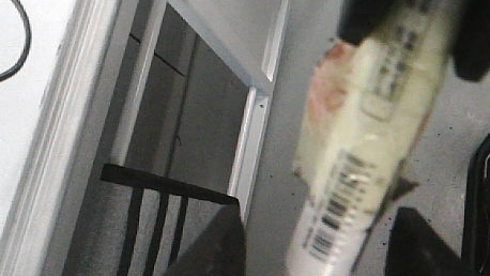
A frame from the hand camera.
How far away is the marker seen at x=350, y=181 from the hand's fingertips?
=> roughly 2.9 centimetres
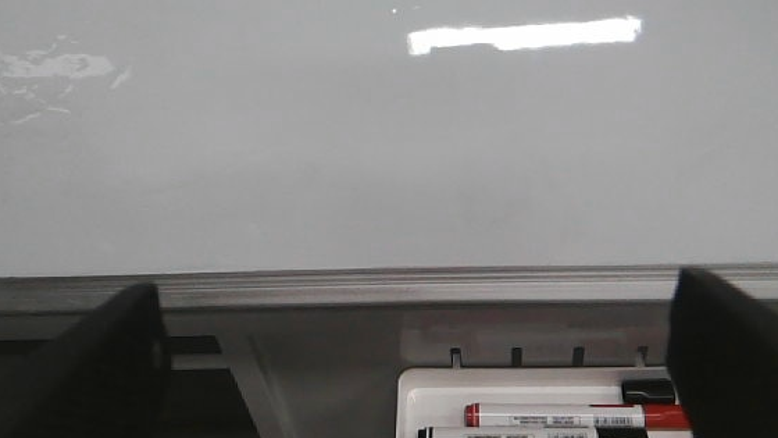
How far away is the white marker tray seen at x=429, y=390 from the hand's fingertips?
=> roughly 36.2 centimetres
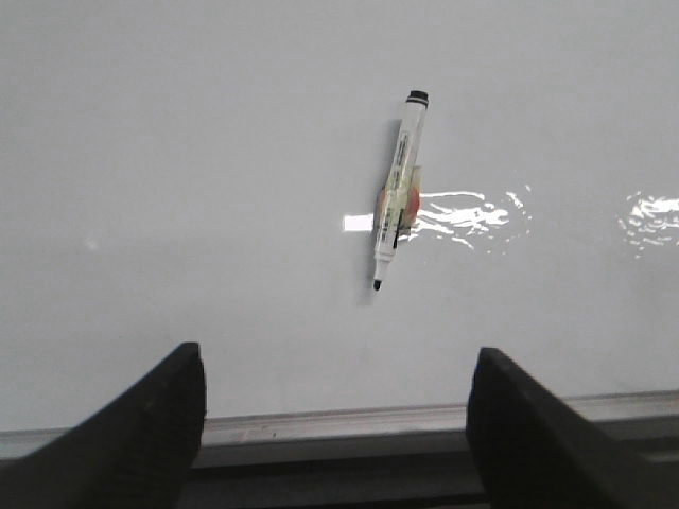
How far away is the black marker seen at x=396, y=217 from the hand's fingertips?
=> roughly 24.6 centimetres
